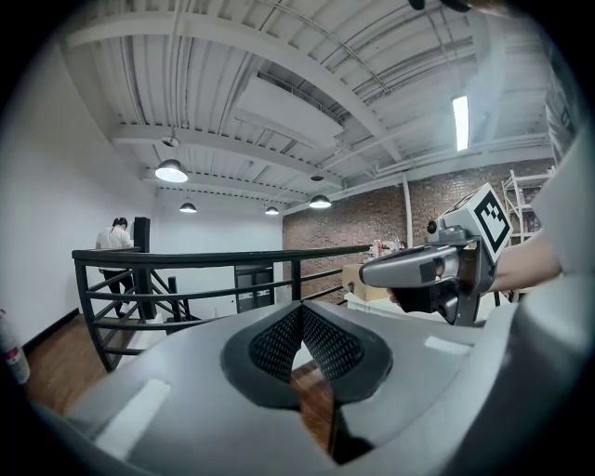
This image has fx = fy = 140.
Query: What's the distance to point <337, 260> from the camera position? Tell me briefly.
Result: Relative to the camera, point <337, 260> sits at a depth of 4353 millimeters.
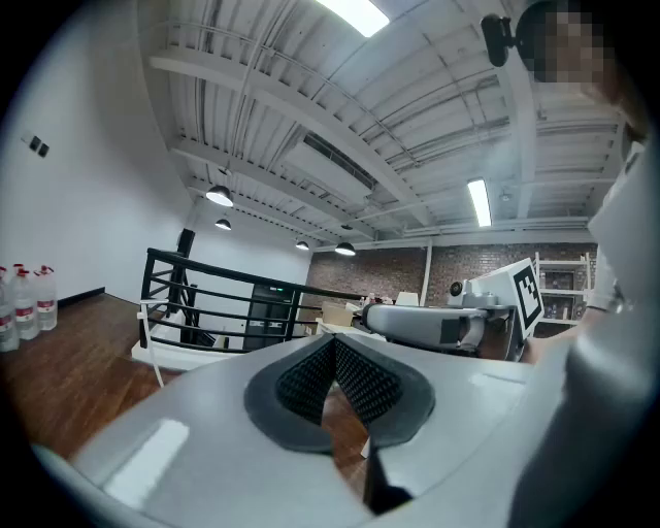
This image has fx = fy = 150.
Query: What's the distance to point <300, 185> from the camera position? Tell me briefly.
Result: Relative to the camera, point <300, 185> sits at a depth of 3238 millimeters.
